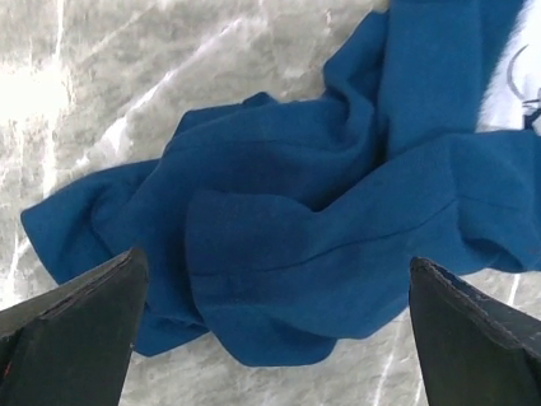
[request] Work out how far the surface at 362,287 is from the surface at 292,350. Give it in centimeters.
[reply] 4.9
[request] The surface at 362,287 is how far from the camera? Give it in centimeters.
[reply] 21.7
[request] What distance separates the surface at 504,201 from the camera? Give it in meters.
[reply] 0.243
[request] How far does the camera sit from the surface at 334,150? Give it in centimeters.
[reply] 20.4
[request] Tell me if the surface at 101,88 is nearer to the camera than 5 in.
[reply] No.
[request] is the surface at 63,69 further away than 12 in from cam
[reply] No.
